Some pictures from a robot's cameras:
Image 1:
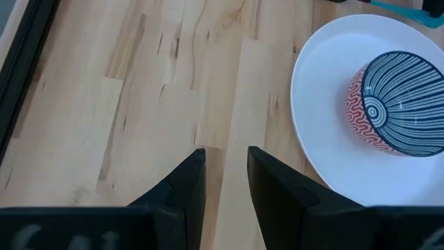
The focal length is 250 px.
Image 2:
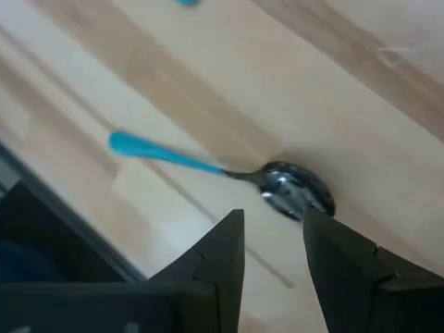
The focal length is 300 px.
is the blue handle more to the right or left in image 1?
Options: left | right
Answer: right
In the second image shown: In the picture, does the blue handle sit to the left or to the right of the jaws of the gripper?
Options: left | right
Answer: left
